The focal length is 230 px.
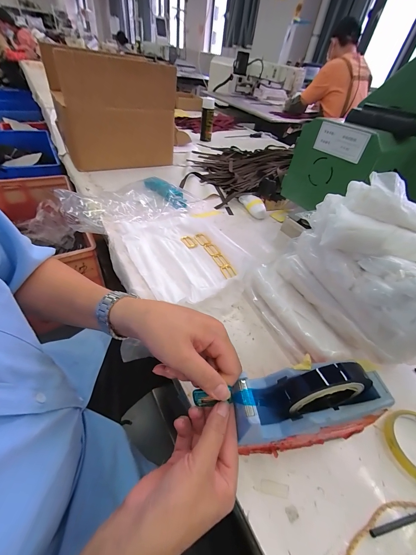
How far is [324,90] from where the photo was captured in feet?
5.031

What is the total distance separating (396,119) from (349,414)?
16.41 inches

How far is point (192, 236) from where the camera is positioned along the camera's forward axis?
2.066 feet

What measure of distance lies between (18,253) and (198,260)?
340 mm

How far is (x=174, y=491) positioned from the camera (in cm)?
19.3

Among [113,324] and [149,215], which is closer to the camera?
[113,324]

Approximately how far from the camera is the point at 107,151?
924 mm

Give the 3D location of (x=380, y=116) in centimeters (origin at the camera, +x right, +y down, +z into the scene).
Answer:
(26.9, -25.1, 36.0)

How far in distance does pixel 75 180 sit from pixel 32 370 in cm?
77.0

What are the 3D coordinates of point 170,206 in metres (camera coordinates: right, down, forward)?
(-0.116, -0.218, 0.712)

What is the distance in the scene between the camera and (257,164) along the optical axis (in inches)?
39.07

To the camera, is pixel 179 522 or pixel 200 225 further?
pixel 200 225

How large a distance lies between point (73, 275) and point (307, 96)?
6.742 ft

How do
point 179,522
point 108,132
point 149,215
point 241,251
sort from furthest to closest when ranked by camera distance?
1. point 108,132
2. point 149,215
3. point 241,251
4. point 179,522

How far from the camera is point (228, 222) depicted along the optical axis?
0.712 meters

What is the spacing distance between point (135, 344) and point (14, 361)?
0.261m

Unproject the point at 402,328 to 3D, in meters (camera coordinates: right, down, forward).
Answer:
(0.228, 0.059, 0.272)

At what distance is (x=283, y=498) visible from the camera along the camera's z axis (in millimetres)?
269

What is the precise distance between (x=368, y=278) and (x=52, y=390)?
397mm

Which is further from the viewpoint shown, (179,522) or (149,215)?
(149,215)

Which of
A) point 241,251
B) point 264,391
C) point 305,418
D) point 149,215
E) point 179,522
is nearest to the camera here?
point 179,522

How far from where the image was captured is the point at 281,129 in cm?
175.8

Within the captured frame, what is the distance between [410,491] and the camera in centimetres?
28.2
